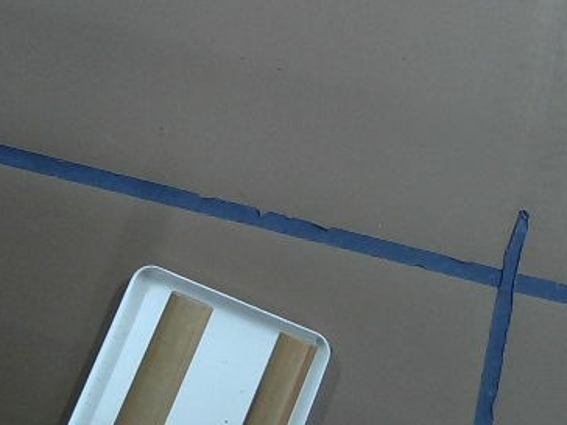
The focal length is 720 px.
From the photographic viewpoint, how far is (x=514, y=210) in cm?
38.9

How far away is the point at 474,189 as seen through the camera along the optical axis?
0.388 metres

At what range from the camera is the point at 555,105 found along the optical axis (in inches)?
15.60

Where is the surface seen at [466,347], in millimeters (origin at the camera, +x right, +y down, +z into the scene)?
(94, 69, 380)

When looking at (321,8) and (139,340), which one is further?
(321,8)

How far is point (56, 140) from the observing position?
37.3 centimetres

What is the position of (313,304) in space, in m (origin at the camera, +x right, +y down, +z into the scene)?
(0.015, 0.047, 0.376)

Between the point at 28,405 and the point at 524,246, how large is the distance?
0.264 metres

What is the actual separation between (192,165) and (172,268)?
0.054 m

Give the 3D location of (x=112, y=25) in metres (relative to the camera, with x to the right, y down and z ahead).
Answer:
(-0.091, -0.100, 0.381)

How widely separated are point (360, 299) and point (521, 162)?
0.375 feet

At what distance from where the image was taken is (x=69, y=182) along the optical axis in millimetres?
371

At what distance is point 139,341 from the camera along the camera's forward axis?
0.366 metres

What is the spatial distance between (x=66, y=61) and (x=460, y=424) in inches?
10.88

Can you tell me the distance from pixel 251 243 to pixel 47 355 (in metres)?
0.115

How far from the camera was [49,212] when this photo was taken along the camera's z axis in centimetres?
36.9

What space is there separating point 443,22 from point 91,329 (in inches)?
9.76

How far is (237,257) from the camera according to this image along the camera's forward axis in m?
0.375

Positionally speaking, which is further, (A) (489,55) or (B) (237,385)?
(A) (489,55)

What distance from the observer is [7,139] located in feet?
1.216
